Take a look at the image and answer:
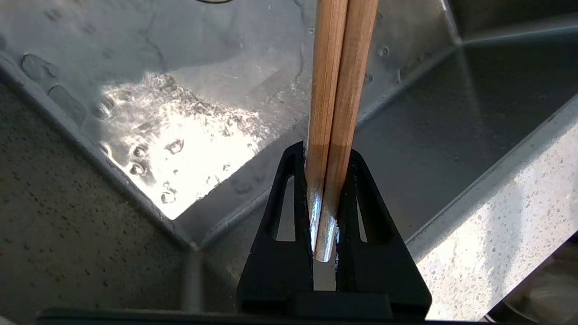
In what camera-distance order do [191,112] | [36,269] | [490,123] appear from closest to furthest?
[36,269] < [490,123] < [191,112]

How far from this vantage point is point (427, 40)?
0.41m

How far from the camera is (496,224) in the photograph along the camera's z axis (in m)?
0.21

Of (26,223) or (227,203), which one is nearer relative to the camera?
(26,223)

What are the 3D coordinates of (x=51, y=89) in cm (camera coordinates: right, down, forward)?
(-24.0, -7.7, 29.5)

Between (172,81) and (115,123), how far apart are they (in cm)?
7.6

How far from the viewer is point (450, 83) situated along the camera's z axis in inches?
13.76

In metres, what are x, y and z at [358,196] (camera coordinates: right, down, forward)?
(0.024, 0.010, 0.105)

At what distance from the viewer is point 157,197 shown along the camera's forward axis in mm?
349

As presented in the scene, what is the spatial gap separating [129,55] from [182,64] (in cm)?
5.3

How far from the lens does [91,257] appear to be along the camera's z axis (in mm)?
229

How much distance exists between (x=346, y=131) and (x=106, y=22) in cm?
32.6

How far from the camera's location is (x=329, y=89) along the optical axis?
8.5cm

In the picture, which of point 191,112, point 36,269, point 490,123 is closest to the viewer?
point 36,269

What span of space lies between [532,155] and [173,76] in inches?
13.39

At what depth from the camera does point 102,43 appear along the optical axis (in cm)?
30.4

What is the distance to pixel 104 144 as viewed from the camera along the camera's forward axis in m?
0.32

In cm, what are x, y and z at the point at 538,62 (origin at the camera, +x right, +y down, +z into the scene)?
(24.2, -10.2, 29.2)

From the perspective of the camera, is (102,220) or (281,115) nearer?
(102,220)

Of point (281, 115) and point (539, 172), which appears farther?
point (281, 115)

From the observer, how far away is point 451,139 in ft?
0.89

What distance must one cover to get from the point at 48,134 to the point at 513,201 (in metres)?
0.40

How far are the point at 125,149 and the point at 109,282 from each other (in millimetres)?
152
